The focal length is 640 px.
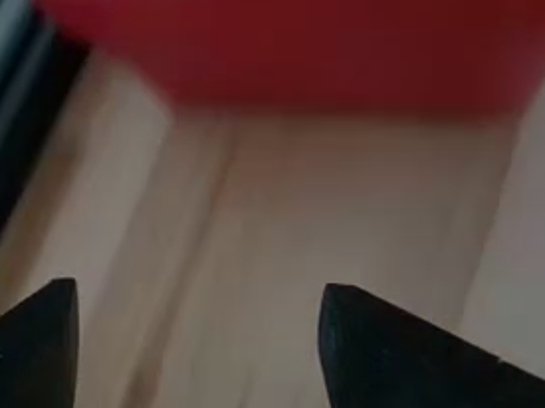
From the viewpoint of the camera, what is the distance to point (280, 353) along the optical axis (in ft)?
0.516

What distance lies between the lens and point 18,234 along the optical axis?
0.611 feet

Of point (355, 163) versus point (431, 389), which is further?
point (355, 163)

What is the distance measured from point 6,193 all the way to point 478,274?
13.3 cm

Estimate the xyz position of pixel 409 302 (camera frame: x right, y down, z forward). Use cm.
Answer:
(3.0, 2.3, 15.5)

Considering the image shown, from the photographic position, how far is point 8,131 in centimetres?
18.8

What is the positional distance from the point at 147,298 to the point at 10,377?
0.343 feet

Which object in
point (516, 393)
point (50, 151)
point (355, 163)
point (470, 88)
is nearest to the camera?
point (516, 393)

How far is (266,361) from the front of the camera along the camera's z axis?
0.517 feet

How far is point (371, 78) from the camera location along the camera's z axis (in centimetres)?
14.9

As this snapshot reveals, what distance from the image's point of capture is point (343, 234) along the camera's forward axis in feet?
0.539

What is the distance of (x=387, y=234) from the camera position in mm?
162

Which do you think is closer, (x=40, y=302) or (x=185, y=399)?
(x=40, y=302)

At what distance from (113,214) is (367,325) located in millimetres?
108

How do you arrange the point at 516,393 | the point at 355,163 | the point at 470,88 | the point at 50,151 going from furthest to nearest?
the point at 50,151 → the point at 355,163 → the point at 470,88 → the point at 516,393

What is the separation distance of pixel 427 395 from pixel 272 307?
8.6 centimetres

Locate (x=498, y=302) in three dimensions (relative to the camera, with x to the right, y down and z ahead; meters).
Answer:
(0.048, 0.021, 0.151)

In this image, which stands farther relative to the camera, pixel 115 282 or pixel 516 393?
pixel 115 282

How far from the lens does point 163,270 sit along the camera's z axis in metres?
0.172

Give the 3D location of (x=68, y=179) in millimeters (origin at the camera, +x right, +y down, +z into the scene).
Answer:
(-62, -8, 189)

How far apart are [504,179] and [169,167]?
0.279 ft

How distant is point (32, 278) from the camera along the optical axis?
18.0 centimetres
